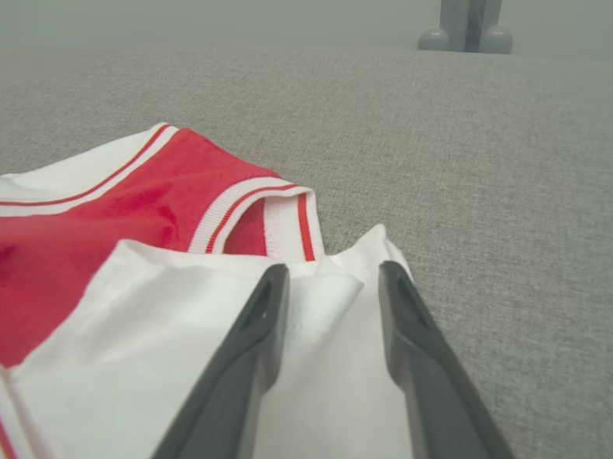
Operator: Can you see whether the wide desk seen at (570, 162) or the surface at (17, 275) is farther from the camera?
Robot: the wide desk seen at (570, 162)
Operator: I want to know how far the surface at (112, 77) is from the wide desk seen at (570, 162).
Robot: about 0.294 metres
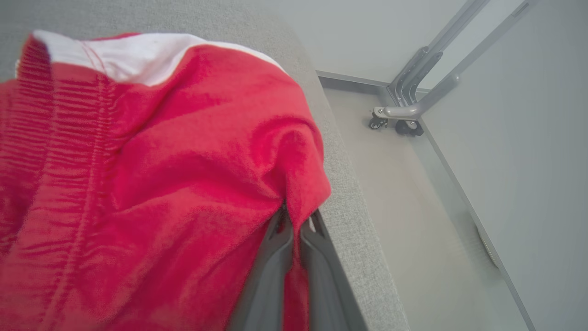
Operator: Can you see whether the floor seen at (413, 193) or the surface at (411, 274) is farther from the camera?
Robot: the floor seen at (413, 193)
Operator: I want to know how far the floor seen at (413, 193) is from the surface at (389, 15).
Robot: about 0.522 metres
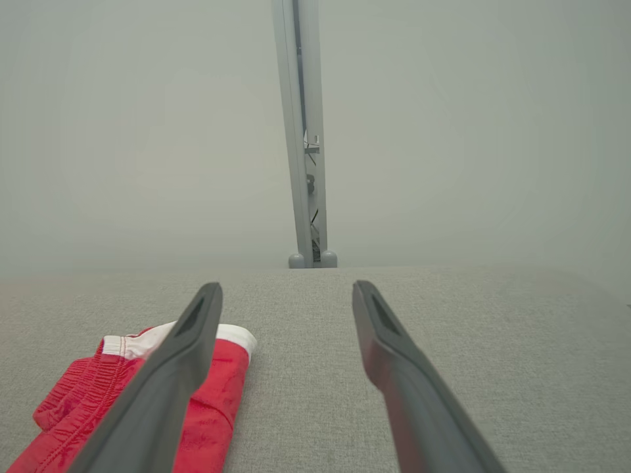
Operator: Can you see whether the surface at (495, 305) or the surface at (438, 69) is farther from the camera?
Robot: the surface at (438, 69)
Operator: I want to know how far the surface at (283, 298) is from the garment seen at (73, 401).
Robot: about 0.235 metres
